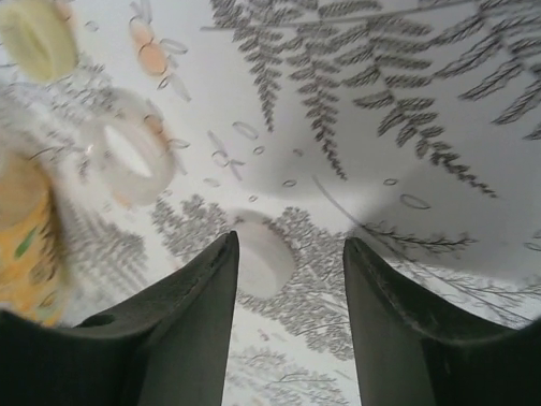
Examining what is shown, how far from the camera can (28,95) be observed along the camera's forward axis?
209 millimetres

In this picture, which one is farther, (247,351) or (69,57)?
(247,351)

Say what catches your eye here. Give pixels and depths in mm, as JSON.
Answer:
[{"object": "loose white cap", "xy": [263, 257], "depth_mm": 184}]

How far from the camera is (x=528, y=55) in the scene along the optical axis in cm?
8.4

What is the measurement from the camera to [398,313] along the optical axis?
79mm

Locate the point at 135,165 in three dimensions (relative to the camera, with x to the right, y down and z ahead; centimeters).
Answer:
(-5.9, -1.6, 18.9)

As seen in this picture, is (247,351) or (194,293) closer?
(194,293)

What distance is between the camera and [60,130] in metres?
0.213

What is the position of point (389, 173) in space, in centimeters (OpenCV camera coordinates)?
(3.5, -0.9, 12.1)

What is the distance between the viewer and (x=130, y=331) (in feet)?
0.213

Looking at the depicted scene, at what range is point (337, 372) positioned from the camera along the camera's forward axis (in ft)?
0.692

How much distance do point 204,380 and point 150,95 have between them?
105mm

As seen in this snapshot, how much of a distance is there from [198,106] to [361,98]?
0.204 ft

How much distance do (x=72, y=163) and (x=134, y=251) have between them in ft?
0.202

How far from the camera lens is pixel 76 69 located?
6.86 inches

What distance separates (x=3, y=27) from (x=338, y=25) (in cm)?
14.1

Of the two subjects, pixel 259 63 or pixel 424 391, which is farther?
pixel 259 63

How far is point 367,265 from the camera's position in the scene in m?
0.110
